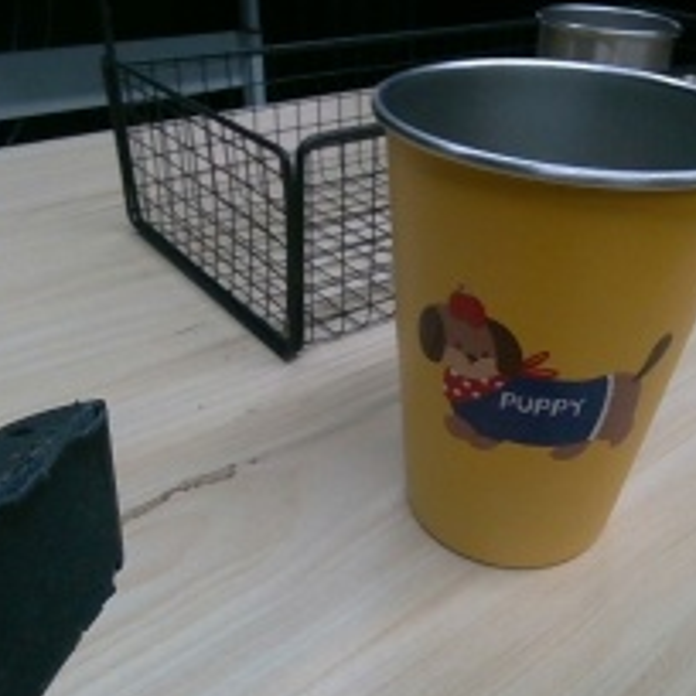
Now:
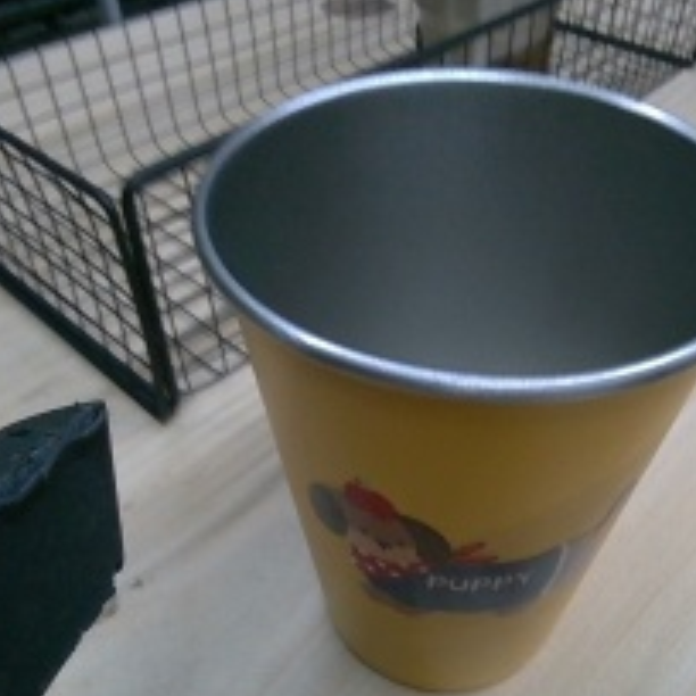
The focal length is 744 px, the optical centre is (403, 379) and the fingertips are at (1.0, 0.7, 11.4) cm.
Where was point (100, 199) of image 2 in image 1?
[278, 152]
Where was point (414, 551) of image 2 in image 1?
[494, 362]
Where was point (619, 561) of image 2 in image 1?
[663, 502]
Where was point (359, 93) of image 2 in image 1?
[493, 66]
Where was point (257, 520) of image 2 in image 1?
[356, 432]
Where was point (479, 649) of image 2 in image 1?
[533, 512]
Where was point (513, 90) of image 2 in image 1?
[606, 75]
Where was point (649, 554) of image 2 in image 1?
[691, 503]
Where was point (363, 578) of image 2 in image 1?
[449, 409]
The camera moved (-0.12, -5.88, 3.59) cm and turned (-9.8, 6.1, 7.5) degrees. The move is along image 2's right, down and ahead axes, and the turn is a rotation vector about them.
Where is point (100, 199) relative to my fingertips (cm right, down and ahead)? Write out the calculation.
Match in image 1: (278, 152)
Lens distortion: small
Without the rotation = (278, 152) rotated by (9.8, -6.1, -7.5) degrees = (142, 22)
Disparity in y = 22 - 199 = -177 px
Pixels from centre = 22 - 379 = -357 px
Depth = (focal length · move down - pixels from centre · move ahead) / disparity = (744 · (-5.88) - (-357) · 3.59) / (-177) = (-4374.72 - (-1281.63)) / (-177) = -3093.09 / (-177) = 17.5 cm
Right of the camera = (x - centre x) · depth / focal length = (100 - 403) · 17.5 / 744 = -7.1 cm
Down from the camera = (y - centre y) · depth / focal length = (199 - 379) · 17.5 / 744 = -4.2 cm
From the fingertips = (right, down, depth) - fingertips = (-7.1, -4.2, 17.5) - (1.0, 0.7, 11.4) = (-8.1, -4.9, 6.1) cm
Would closing now pinch that exact spot? no
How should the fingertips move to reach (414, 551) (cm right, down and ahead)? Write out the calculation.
Match in image 1: (494, 362)
Lens distortion: small
Without the rotation = (494, 362) rotated by (9.8, -6.1, -7.5) degrees = (404, 227)
Disparity in y = 227 - 551 = -324 px
Pixels from centre = 227 - 379 = -152 px
Depth = (focal length · move down - pixels from centre · move ahead) / disparity = (744 · (-5.88) - (-152) · 3.59) / (-324) = (-4374.72 - (-545.68)) / (-324) = -3829.04 / (-324) = 11.8 cm
Right of the camera = (x - centre x) · depth / focal length = (414 - 403) · 11.8 / 744 = 0.2 cm
Down from the camera = (y - centre y) · depth / focal length = (551 - 379) · 11.8 / 744 = 2.7 cm
From the fingertips = (right, down, depth) - fingertips = (0.2, 2.7, 11.8) - (1.0, 0.7, 11.4) = (-0.8, 2.0, 0.4) cm
Would closing now pinch that exact spot? no
